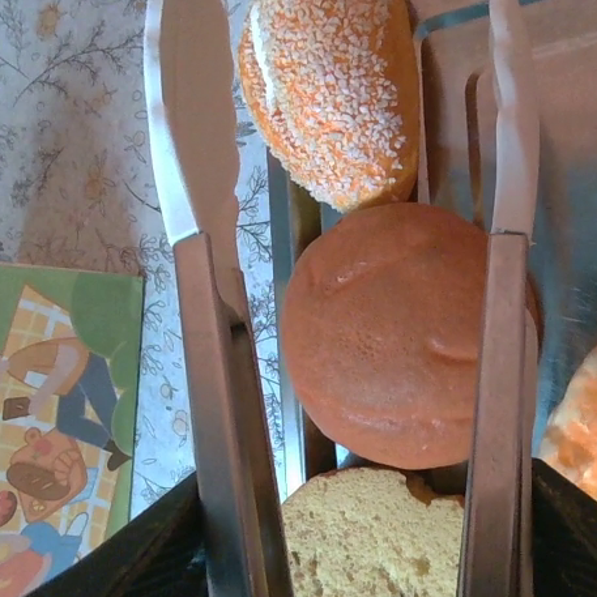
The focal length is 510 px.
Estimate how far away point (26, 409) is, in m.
0.217
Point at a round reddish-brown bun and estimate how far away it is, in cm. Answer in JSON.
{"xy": [379, 323], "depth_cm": 15.7}
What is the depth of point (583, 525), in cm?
6.6
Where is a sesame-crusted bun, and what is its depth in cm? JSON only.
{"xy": [327, 63], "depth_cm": 16.3}
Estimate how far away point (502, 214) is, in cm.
8.5
